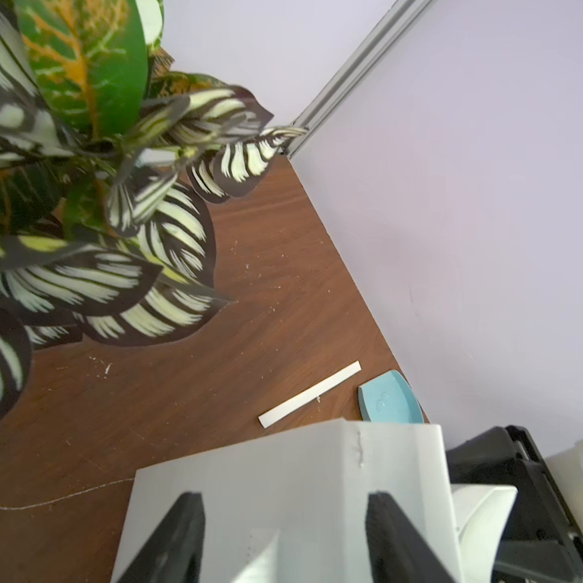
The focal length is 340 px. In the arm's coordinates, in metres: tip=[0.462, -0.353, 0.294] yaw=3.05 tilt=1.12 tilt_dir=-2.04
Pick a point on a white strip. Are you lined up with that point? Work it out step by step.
White strip: pixel (330, 381)
Where the gripper would land if lowered vertically: (88, 511)
Offset right in the image ≈ 0.288 m
Offset up in the image ≈ 0.160 m
Image right, in the arm's axes = (cos(yaw), sin(yaw)) = (cos(3.05), sin(3.05)) = (-0.996, 0.091)
Image up, in the arm's axes = (-sin(yaw), cos(yaw)) = (-0.091, -0.996)
Move = offset right * image right + offset up * image up = 0.288 * (-0.996, 0.091) + 0.160 * (-0.091, -0.996) = (-0.301, -0.133) m
New position = tip + move = (0.462, -0.353) + (-0.301, -0.133) = (0.161, -0.486) m
Distance to move = sqrt((-0.301)^2 + (-0.133)^2) = 0.329 m
Lined up (within 0.02 m)? 0.329 >= 0.02, so no
